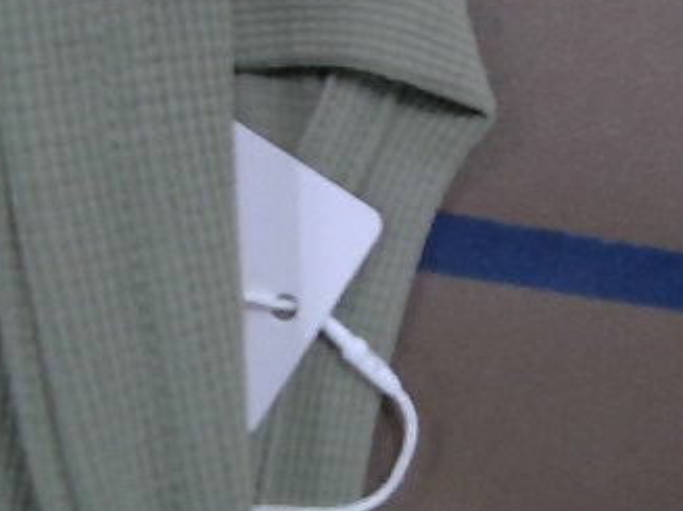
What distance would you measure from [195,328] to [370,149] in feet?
0.12

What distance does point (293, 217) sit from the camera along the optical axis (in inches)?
5.79

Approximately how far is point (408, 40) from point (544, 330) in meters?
0.05

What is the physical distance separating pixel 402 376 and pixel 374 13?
2.21 inches

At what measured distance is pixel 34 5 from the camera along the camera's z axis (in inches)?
5.35

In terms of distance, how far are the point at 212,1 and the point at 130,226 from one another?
3.4 cm

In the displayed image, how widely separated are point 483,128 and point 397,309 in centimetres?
3.1

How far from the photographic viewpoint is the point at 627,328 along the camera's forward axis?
154 millimetres

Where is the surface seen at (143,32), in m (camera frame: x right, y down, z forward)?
(-0.028, -0.032, 0.138)

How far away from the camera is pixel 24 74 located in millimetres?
137

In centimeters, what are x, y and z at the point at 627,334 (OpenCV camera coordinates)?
(4.6, 1.3, 15.4)

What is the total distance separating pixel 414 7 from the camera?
0.467 ft

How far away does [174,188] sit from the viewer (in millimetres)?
141

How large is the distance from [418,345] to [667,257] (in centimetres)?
4.3

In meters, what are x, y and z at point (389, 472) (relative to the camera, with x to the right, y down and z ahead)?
(0.008, 0.034, 0.153)

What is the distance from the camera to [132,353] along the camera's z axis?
0.14 m

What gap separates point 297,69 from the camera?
0.15 meters

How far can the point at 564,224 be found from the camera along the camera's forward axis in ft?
0.50
